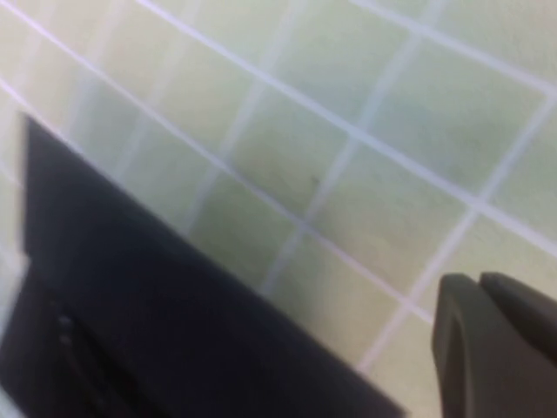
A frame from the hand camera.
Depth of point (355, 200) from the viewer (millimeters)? 207 millimeters
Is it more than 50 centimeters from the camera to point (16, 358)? no
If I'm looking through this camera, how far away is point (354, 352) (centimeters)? 20.6 centimeters
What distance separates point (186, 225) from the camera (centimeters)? 25.5 centimeters
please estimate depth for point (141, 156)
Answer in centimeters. 27.1 centimeters
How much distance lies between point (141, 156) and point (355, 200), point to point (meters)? 0.122 meters
